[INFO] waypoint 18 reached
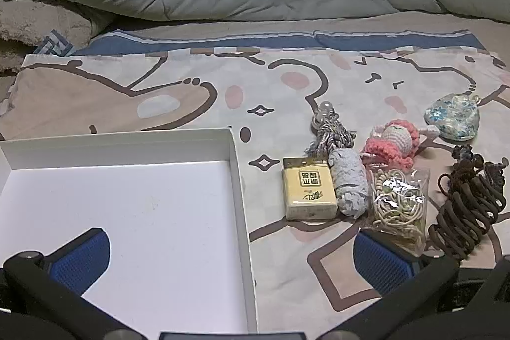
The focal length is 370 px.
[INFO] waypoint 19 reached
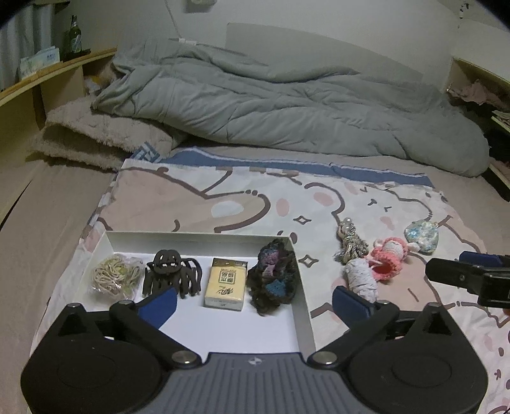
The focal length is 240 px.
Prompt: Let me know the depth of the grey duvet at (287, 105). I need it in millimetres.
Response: 720

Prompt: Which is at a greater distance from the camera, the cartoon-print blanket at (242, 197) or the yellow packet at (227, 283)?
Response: cartoon-print blanket

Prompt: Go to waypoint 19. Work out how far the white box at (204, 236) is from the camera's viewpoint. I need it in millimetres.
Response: 371

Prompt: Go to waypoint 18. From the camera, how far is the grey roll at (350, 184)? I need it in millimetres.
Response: 385

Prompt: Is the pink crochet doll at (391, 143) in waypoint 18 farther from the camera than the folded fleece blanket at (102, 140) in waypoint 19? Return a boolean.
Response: False

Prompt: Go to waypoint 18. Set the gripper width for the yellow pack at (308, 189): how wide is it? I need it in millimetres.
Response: 56

